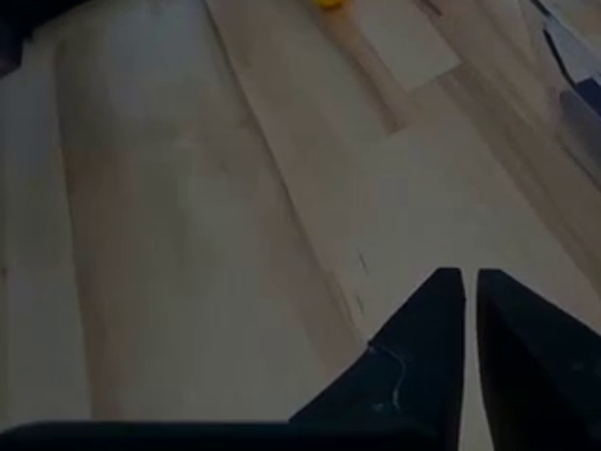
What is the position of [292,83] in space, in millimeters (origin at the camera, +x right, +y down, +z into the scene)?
(-4, -97, 426)

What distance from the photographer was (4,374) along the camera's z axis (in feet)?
1.260

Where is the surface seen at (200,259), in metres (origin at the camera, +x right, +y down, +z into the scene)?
(-0.056, 0.019, 0.373)

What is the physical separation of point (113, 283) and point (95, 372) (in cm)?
5.4

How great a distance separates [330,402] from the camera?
0.209 feet

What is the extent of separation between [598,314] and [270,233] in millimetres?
185

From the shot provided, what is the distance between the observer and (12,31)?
49.4 cm

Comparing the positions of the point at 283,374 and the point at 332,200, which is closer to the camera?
the point at 283,374

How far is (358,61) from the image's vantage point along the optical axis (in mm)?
413

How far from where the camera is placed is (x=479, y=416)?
260mm

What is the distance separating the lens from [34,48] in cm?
58.7

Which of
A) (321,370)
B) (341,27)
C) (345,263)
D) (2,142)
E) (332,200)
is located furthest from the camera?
(2,142)

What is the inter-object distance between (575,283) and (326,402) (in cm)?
24.3

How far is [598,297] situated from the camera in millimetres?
263

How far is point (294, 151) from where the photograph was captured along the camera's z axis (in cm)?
39.0

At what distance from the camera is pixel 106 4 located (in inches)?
23.06

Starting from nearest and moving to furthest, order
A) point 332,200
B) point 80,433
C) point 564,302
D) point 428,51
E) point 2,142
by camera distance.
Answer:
point 80,433 → point 564,302 → point 332,200 → point 428,51 → point 2,142

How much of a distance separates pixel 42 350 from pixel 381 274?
20.1 cm

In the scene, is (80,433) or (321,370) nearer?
(80,433)

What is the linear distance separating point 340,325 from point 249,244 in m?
0.082

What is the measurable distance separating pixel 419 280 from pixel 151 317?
15.3cm

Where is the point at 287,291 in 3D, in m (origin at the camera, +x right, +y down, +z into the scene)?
(-0.006, 0.035, 0.336)

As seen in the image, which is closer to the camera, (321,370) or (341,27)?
(321,370)
